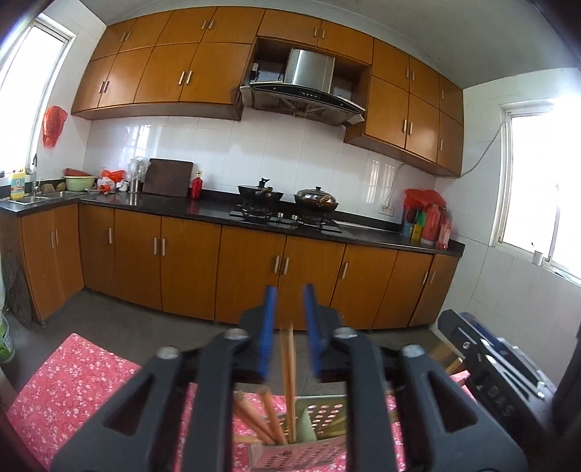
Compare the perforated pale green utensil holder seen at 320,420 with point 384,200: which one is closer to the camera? The perforated pale green utensil holder seen at 320,420.
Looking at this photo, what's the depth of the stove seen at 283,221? About 1.41 metres.
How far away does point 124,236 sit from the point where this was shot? About 1.16 metres.
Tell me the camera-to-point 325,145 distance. About 1.77 metres.
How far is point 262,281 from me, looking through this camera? About 1.36 metres.
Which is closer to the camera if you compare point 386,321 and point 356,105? Point 356,105.
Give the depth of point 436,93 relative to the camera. About 1.39 metres.
